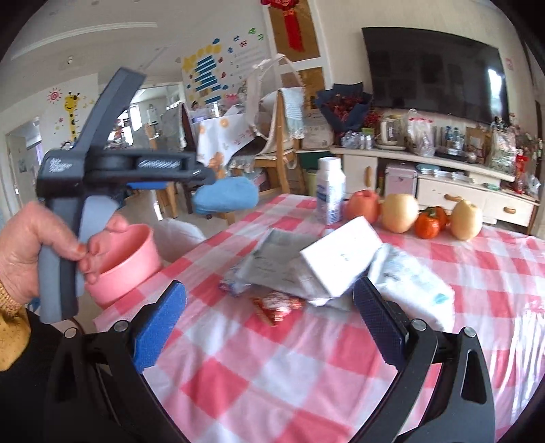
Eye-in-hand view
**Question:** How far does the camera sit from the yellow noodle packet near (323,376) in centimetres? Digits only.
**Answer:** not in the image

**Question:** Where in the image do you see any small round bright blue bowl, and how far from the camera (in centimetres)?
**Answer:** small round bright blue bowl not found

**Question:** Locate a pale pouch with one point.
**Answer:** (412,283)

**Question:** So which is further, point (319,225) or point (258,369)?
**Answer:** point (319,225)

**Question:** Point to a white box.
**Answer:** (342,259)

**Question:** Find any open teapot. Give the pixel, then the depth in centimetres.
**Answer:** not in this picture

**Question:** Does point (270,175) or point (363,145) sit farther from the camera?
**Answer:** point (270,175)

